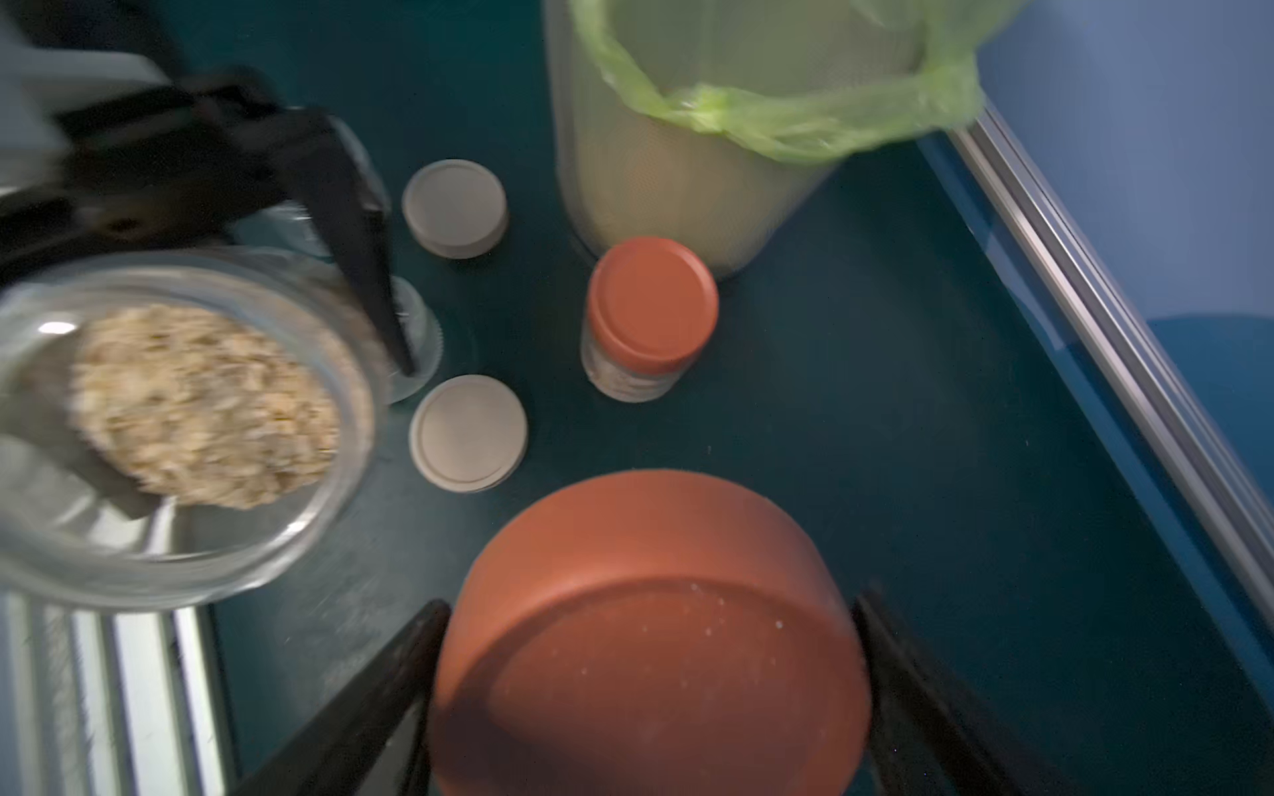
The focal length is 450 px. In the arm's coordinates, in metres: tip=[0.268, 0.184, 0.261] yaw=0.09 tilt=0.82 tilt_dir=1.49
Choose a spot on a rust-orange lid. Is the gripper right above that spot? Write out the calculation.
Rust-orange lid: at (649, 662)
Going straight down, the gripper lands at: (640, 627)
Offset right in the picture ≈ -0.003 m
Offset up in the picture ≈ -0.001 m
Picture right, in the arm's axes = (cos(yaw), sin(yaw)) = (cos(0.09), sin(0.09)) = (0.996, 0.090)
Picture up, in the arm's axes = (-sin(yaw), cos(yaw)) = (-0.090, 0.996)
Move = offset right * picture right + offset up * picture up = -0.003 * (0.996, 0.090) + (-0.001) * (-0.090, 0.996) = (-0.003, -0.001) m
New position = tip + move = (0.268, 0.184) + (-0.003, -0.001) = (0.265, 0.183) m
Distance to move = sqrt((-0.003)^2 + (-0.001)^2) = 0.003 m
Lined up (within 0.02 m)? 0.003 < 0.02, so yes
